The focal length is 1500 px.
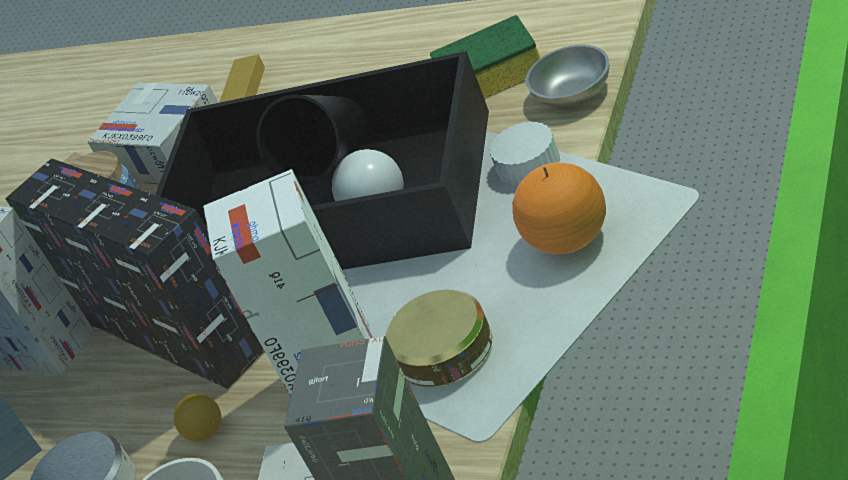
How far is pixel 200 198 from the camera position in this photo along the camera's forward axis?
1506 millimetres

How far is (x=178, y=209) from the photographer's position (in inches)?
48.58

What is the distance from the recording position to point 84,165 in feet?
4.76

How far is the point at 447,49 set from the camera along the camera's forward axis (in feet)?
5.00

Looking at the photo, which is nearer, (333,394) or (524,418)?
(333,394)

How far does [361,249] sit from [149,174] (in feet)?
1.08

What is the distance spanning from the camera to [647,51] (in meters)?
2.99

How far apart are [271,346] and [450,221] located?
0.22m

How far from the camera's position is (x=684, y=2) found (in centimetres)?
307.1

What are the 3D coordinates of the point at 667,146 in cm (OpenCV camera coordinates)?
(44.8, -17.2, 274.9)

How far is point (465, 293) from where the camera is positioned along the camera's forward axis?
1244 millimetres

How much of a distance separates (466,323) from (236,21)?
253.2 cm

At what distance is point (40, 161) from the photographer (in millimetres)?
1695

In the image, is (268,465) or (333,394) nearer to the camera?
(333,394)

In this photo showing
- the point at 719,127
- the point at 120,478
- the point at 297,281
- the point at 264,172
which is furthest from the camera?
the point at 719,127

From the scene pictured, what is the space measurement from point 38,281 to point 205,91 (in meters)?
0.32

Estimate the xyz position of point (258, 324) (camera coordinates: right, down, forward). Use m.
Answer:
(-0.129, 0.066, 1.169)
